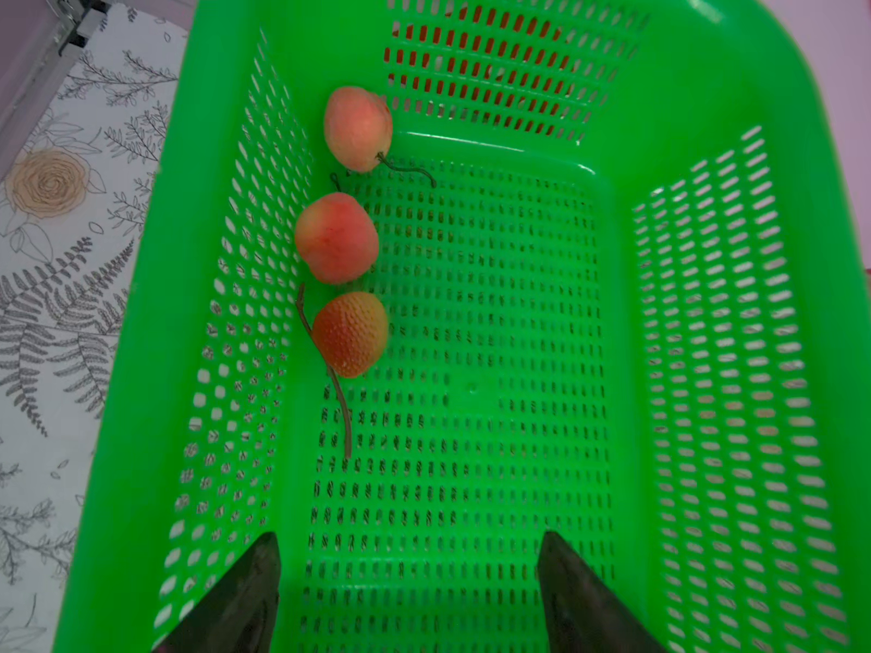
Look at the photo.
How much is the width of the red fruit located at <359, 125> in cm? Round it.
The red fruit located at <359, 125>: about 4 centimetres.
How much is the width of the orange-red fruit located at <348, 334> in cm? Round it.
The orange-red fruit located at <348, 334>: about 4 centimetres.
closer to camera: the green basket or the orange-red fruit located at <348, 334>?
Closer: the orange-red fruit
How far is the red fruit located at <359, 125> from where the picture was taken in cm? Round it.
Estimated at 20 centimetres.
